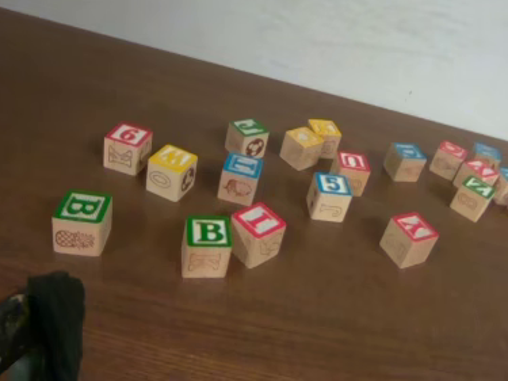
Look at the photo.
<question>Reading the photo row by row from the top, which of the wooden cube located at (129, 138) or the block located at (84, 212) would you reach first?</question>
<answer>the wooden cube</answer>
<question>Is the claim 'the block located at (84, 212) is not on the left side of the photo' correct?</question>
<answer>no</answer>
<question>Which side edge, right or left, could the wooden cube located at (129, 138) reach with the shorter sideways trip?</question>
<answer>left</answer>
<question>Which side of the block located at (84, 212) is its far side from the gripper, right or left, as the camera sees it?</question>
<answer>left</answer>
